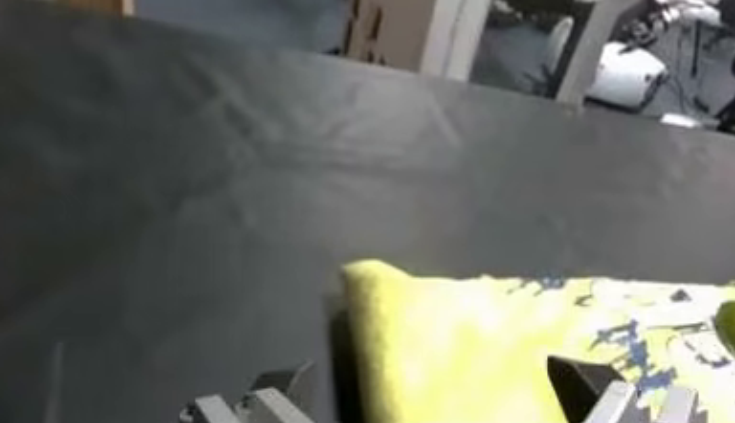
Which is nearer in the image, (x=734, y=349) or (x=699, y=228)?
(x=734, y=349)

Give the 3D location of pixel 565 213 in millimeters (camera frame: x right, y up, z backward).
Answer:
(153, -2, -476)

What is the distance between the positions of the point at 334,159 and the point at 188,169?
103 millimetres

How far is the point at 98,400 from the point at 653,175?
0.491m

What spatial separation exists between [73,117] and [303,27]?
8.396 ft

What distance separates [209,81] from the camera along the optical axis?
1.687 ft

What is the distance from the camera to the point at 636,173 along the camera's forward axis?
0.559 meters

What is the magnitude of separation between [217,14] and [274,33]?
266mm

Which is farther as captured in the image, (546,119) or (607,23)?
(607,23)

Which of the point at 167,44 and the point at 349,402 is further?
the point at 167,44

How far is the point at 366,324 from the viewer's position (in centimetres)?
30.5

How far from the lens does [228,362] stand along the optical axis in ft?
0.983

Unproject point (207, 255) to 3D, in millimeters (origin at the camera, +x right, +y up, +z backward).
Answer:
(-88, -25, -356)

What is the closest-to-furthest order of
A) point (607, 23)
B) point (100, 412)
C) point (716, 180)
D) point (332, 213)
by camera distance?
point (100, 412), point (332, 213), point (716, 180), point (607, 23)

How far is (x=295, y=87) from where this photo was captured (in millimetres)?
539

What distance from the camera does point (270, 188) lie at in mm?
418

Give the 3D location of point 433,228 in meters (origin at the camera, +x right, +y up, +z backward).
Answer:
(0.045, -0.012, -0.421)

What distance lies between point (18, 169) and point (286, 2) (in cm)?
287.9

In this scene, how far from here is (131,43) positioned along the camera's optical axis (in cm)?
53.8

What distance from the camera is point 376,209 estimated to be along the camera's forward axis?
0.423 meters

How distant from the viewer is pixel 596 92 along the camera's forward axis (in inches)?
116.42

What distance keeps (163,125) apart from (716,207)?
46.5 cm

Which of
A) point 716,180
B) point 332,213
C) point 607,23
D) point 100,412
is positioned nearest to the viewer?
point 100,412
